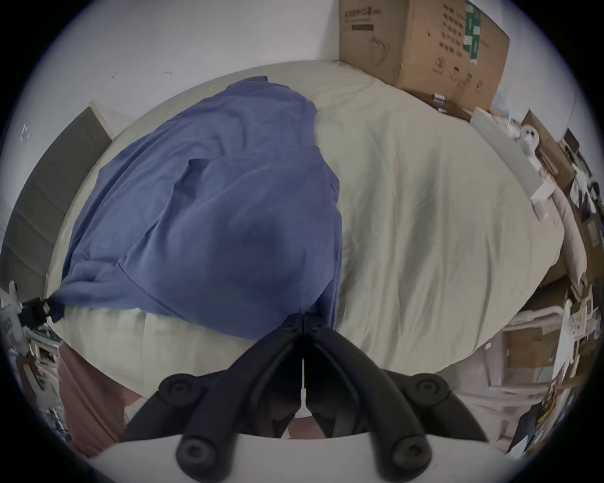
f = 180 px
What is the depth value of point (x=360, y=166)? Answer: Somewhere near 16.9 centimeters.
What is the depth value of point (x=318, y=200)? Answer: Somewhere near 15.5 centimeters.
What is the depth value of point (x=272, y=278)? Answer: Somewhere near 14.5 centimeters.
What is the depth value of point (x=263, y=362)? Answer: Somewhere near 6.0 centimeters.
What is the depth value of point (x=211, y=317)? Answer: Somewhere near 13.9 centimeters.
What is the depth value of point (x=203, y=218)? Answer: Somewhere near 15.3 centimeters.
